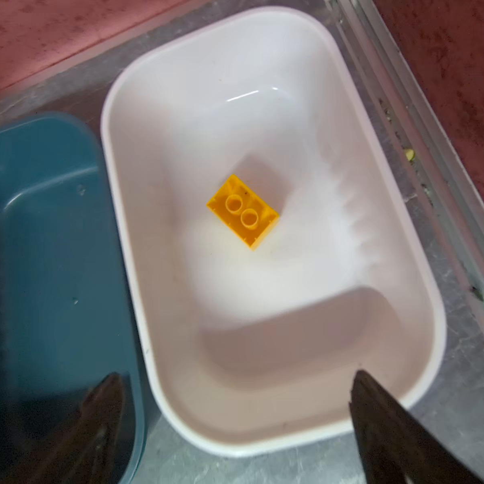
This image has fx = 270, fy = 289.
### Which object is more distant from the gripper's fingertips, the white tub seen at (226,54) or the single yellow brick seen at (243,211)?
white tub

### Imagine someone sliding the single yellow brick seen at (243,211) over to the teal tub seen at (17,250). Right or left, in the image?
left

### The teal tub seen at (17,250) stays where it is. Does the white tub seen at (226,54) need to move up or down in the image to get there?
down

